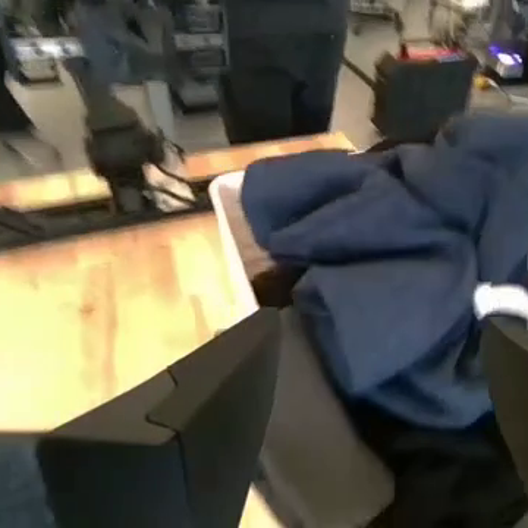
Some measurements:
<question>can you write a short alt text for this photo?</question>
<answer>a gripper reaches toward a bin of dark fabric on a wooden table.</answer>
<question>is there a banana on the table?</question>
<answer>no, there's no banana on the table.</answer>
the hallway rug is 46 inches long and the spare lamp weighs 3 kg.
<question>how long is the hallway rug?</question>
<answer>46 inches</answer>
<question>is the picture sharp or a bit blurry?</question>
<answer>a bit blurry</answer>
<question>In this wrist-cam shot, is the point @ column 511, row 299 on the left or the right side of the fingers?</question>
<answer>Right</answer>
